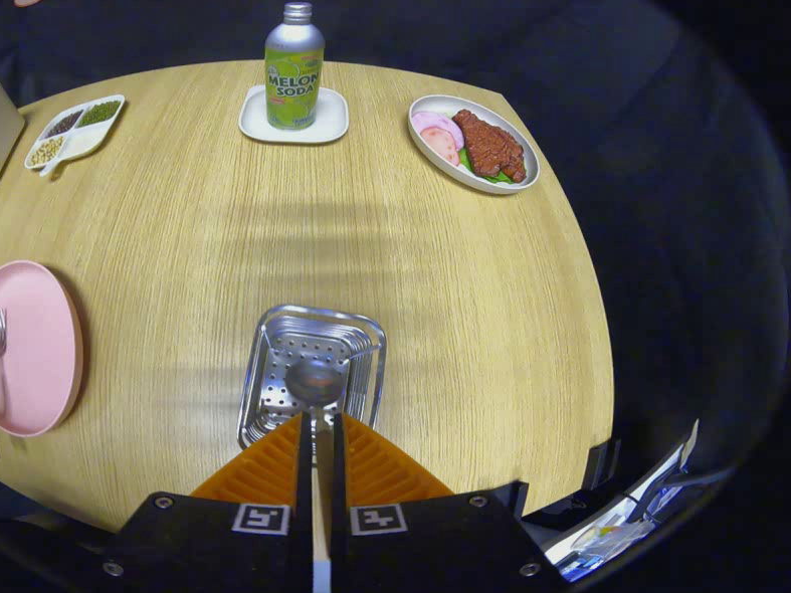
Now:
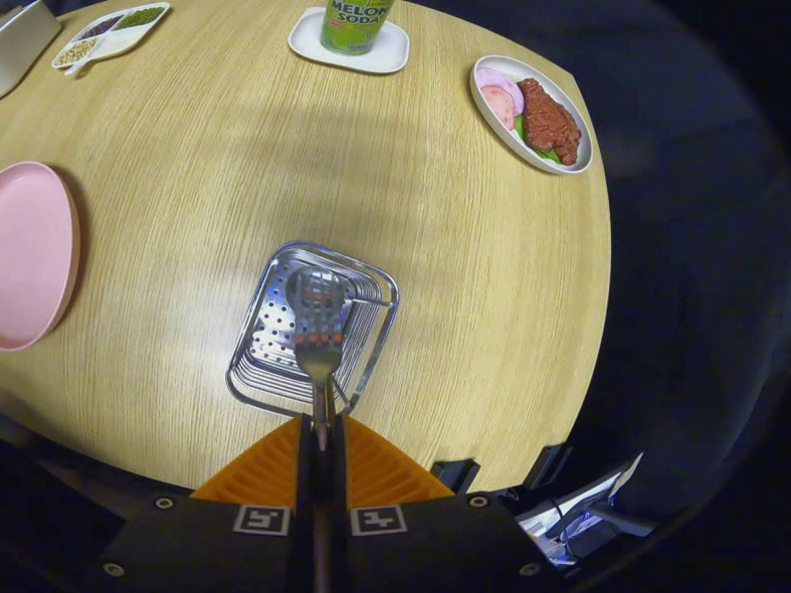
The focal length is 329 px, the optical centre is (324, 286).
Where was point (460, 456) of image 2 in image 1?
[504, 481]
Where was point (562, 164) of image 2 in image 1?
[514, 182]
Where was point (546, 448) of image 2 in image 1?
[593, 449]
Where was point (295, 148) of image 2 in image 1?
[265, 227]
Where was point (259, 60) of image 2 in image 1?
[217, 149]
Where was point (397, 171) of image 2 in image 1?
[362, 230]
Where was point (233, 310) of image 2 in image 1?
[237, 390]
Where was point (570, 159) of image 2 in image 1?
[520, 175]
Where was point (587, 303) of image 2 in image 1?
[581, 305]
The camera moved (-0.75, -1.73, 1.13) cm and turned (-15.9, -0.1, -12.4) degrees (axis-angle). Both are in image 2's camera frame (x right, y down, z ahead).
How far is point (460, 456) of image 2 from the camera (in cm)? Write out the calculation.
In image 1: (504, 481)
Lens distortion: too large to triangulate
Depth ≈ 29.4 cm
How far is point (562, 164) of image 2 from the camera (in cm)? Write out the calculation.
In image 1: (514, 182)
Lens distortion: too large to triangulate
Depth ≈ 29.1 cm
